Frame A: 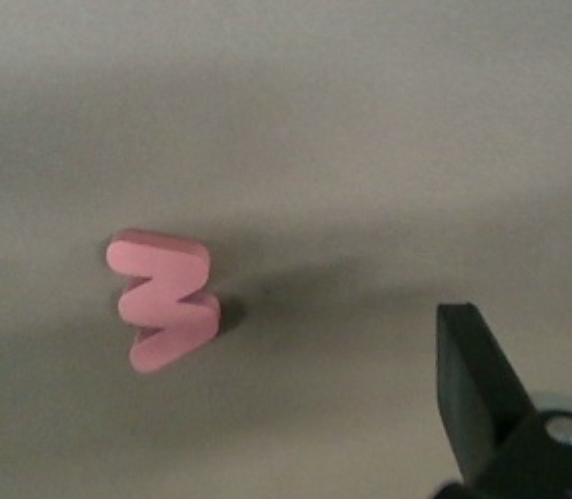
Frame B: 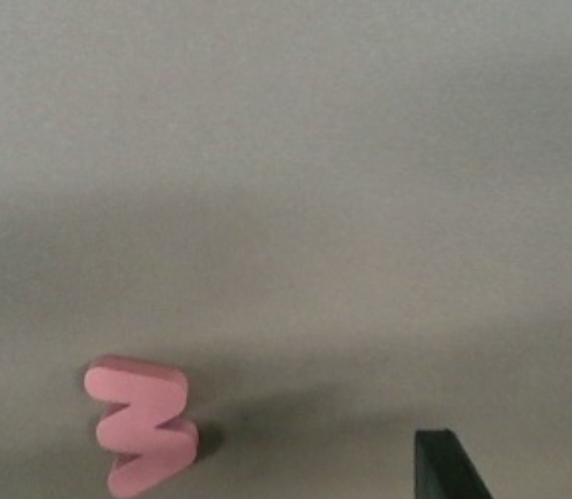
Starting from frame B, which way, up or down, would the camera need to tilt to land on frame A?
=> down
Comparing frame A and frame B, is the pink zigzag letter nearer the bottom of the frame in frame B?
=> yes
